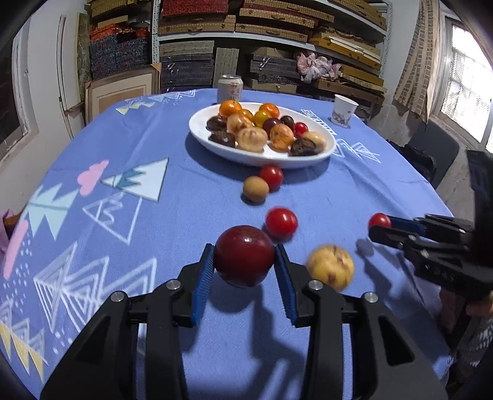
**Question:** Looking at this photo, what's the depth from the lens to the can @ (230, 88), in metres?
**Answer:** 0.406 m

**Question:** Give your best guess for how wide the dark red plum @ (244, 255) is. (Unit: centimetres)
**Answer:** 3.5 cm

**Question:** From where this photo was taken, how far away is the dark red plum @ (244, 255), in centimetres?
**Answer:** 10.2 cm

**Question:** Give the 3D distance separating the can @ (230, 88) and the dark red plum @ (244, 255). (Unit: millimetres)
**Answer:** 436 mm

